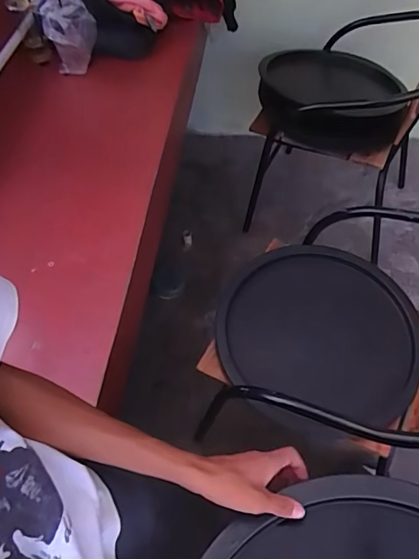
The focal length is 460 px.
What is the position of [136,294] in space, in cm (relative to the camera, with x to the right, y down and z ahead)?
(-24.7, 4.9, 155.9)

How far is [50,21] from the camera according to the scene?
1.085 metres

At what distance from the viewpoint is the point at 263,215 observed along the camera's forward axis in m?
1.717

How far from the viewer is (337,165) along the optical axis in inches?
76.16

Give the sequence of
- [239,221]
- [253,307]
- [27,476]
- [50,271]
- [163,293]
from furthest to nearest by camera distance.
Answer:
[239,221], [163,293], [253,307], [50,271], [27,476]

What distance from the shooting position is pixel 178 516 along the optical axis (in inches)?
25.13

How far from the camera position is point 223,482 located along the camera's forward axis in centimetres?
52.2

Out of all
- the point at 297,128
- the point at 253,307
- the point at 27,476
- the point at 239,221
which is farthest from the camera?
the point at 239,221

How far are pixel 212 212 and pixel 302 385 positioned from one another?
3.572 ft

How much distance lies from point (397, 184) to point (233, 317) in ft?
3.884

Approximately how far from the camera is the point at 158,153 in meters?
1.053

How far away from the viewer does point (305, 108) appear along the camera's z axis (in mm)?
1273

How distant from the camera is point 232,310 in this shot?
1019mm

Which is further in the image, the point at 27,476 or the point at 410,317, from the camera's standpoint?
the point at 410,317

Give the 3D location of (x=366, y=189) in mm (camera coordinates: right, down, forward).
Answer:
(653, -373, 1923)

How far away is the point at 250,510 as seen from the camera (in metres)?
0.526

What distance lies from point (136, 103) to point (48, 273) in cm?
52.8

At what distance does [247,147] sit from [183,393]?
1.072 metres

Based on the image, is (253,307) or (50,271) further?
(253,307)

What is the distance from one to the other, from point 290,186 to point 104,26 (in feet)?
3.420

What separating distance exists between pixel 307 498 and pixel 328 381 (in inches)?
15.34

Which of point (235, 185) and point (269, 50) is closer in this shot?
point (269, 50)

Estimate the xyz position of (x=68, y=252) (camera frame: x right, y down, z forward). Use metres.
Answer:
(-0.268, -0.051, 0.878)
